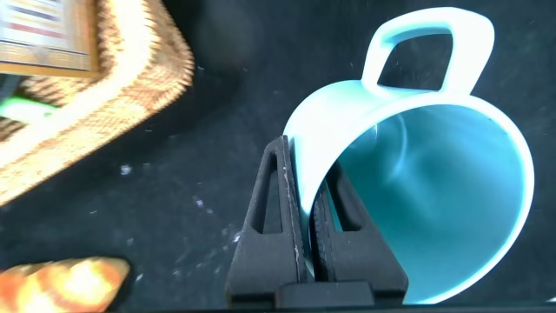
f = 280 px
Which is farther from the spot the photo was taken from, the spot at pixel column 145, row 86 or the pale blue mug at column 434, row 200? spot at pixel column 145, row 86
